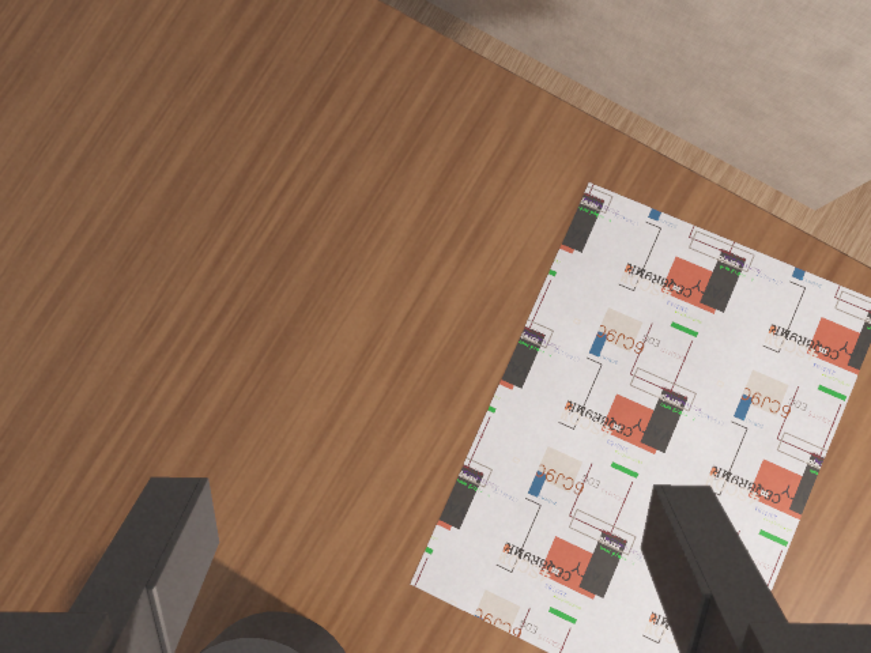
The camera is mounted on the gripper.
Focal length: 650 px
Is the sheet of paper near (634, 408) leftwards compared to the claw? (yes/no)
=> No
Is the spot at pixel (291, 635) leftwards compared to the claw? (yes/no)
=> Yes
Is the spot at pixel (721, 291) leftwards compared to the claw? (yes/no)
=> No
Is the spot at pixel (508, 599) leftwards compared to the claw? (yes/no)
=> No
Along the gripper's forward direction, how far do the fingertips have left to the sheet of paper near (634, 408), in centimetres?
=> That'd be 24.5 cm.
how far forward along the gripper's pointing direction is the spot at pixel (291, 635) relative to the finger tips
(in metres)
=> It's 0.155 m.
